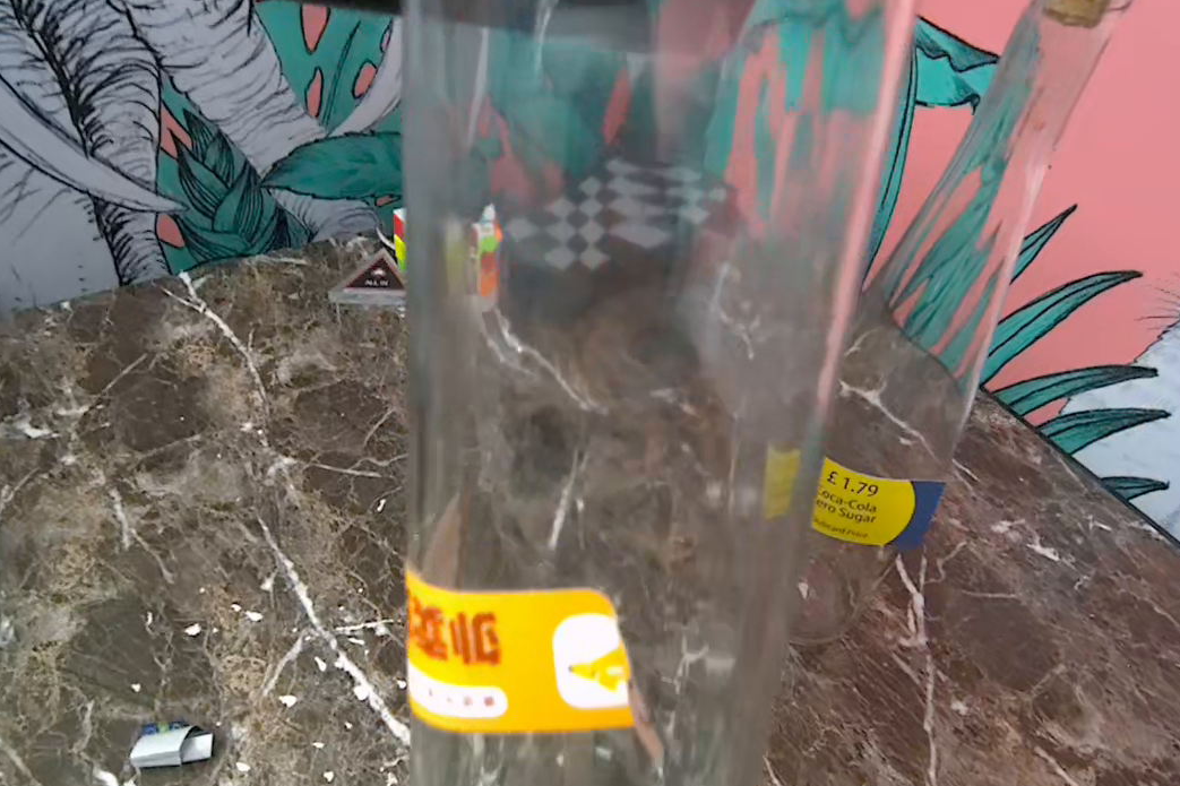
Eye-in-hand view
(1) Compare the bottle seen at (926, 316) with the orange label seen at (518, 661): which one is closer to the camera?
Solution: The nearer one is the orange label.
